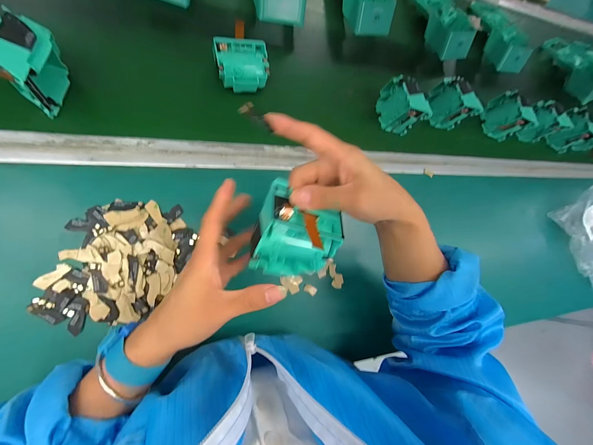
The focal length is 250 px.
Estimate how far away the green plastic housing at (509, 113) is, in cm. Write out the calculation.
Edges: (482, 131), (532, 108)
Real size: about 11.2 cm
Apparent size = sqrt((532 - 482)^2 + (131 - 108)^2) = 55 px
Depth = focal length * real size / apparent size = 250 * 11.2 / 55 = 50.9 cm
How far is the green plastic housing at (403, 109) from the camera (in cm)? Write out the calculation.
Edges: (379, 124), (423, 93)
Real size: about 9.2 cm
Apparent size = sqrt((423 - 379)^2 + (124 - 93)^2) = 54 px
Depth = focal length * real size / apparent size = 250 * 9.2 / 54 = 42.6 cm
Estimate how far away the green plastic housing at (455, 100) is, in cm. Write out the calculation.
Edges: (428, 120), (476, 94)
Real size: about 10.1 cm
Apparent size = sqrt((476 - 428)^2 + (120 - 94)^2) = 55 px
Depth = focal length * real size / apparent size = 250 * 10.1 / 55 = 45.9 cm
